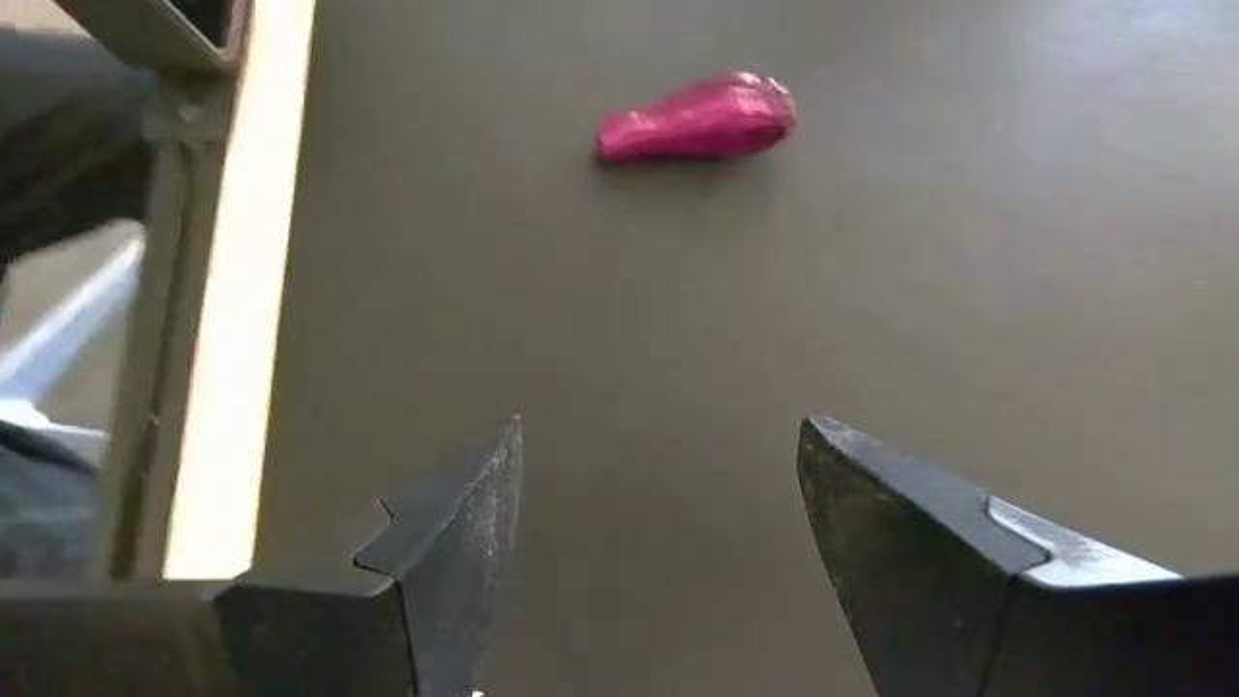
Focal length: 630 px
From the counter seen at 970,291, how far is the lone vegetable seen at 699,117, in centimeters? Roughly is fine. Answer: around 11 cm
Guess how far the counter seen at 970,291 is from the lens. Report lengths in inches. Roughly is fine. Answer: around 8 in
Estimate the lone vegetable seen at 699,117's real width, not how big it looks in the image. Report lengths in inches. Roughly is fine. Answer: around 1 in
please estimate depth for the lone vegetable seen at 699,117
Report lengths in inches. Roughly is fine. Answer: around 7 in
